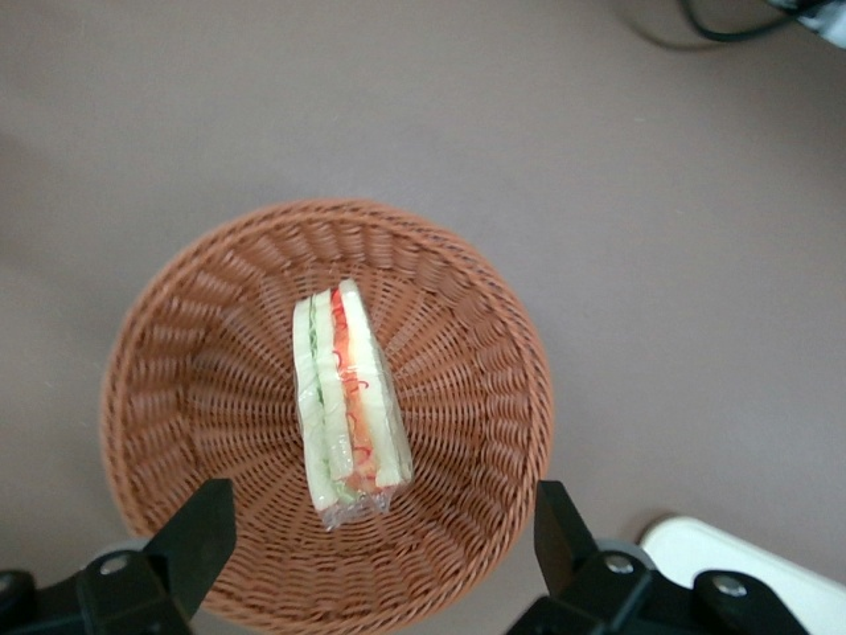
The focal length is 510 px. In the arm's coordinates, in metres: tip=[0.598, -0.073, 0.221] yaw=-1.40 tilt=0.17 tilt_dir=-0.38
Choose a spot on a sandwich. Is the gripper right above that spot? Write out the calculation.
Sandwich: at (348, 394)
Spot straight below the gripper: (384, 414)
Error right in the image ≈ -0.020 m
Error up in the image ≈ 0.009 m
Image right, in the arm's axes = (cos(yaw), sin(yaw)) = (cos(-1.40), sin(-1.40)) = (0.170, -0.985)
Image up, in the arm's axes = (-sin(yaw), cos(yaw)) = (0.985, 0.170)
Move = error right × image right + error up × image up = -0.020 × (0.170, -0.985) + 0.009 × (0.985, 0.170) = (0.005, 0.021) m
Target = tip + move = (0.598, -0.073) + (0.005, 0.021) = (0.603, -0.052) m
Distance to move = √(0.005² + 0.021²) = 0.022 m
Lined up (within 0.02 m)? 0.022 ≥ 0.02, so no
